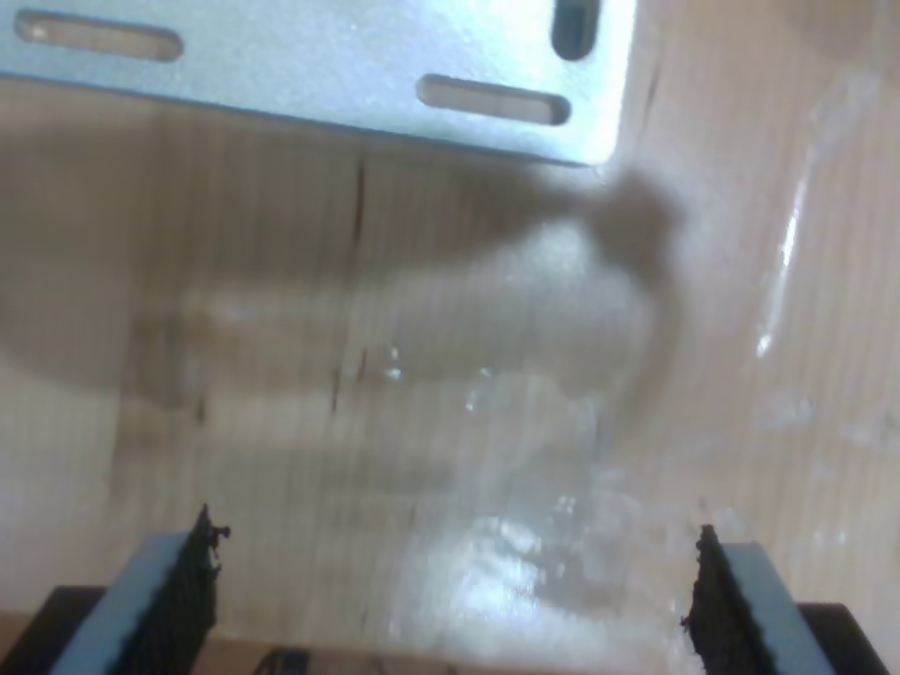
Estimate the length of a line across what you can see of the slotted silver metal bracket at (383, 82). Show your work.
Physical size: about 11.0 cm
Opposite edges: (59, 82), (625, 82)
Size in pixels = 625 - 59 = 566 px
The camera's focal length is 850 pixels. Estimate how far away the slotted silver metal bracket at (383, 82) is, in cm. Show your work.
Distance = focal length * physical size / size in pixels = 850 * 11.0 / 566 = 16.5 cm
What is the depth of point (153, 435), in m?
0.18
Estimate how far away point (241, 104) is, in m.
0.17
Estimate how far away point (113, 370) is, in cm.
17.7
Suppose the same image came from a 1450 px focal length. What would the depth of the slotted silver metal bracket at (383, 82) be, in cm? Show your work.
Distance = focal length * physical size / size in pixels = 1450 * 11.0 / 566 = 28.2 cm
